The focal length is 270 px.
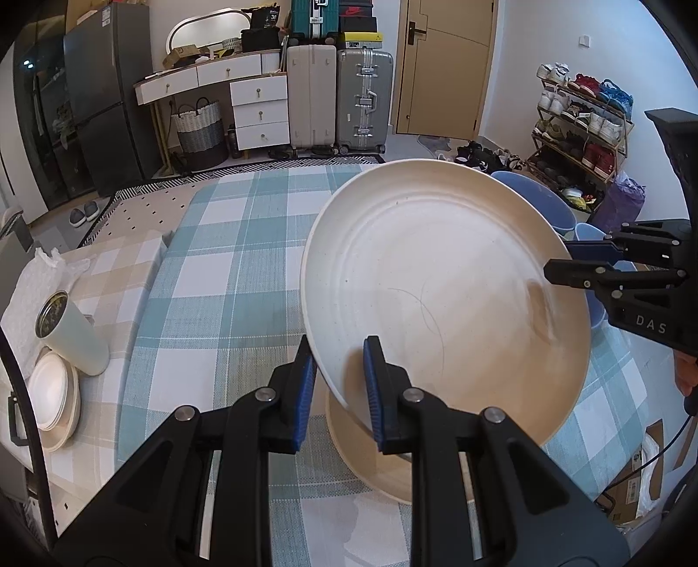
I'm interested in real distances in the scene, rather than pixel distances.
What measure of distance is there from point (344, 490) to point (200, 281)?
14.21 inches

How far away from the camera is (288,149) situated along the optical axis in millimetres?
2119

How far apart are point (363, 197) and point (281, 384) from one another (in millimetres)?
119

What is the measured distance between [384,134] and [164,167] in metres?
2.180

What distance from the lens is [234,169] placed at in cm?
200.3

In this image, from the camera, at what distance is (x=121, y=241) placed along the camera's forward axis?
63.4 centimetres

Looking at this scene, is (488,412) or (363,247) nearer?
(488,412)

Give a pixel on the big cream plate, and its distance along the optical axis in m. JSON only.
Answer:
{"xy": [445, 301], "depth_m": 0.158}

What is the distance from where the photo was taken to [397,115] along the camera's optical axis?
254.3cm

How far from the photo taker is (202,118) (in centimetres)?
171.1

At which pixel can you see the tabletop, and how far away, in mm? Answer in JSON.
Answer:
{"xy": [227, 271], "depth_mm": 410}

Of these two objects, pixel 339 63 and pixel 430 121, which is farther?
pixel 430 121

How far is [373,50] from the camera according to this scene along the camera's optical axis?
1.576m

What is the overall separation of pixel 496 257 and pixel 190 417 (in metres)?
0.199

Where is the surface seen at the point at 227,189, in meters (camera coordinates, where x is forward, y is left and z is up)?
(0.602, 0.281, 0.205)

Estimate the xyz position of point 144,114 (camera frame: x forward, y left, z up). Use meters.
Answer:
(1.616, 1.774, 1.429)

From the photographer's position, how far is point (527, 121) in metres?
1.875

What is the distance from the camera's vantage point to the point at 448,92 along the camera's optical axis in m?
2.331

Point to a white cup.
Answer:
(72, 336)

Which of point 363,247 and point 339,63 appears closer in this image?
point 363,247
